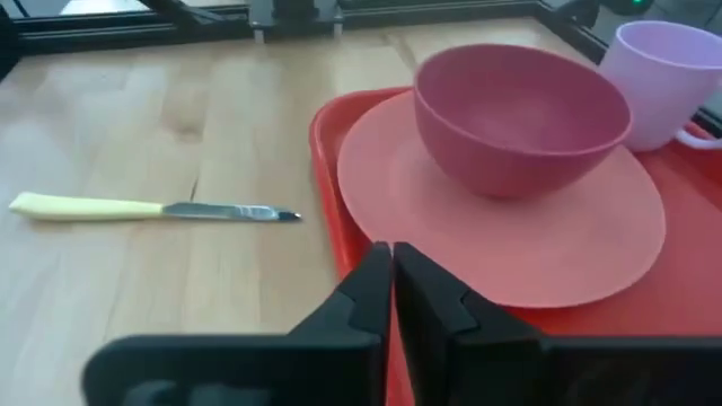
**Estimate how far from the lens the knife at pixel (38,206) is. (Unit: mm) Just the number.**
274

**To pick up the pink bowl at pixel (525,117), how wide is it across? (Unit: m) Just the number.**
0.142

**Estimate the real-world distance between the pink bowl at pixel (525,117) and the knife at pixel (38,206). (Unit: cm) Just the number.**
39.2

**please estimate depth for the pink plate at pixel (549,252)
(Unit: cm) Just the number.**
26.0

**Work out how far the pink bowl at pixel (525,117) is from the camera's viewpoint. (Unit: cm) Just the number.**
31.0

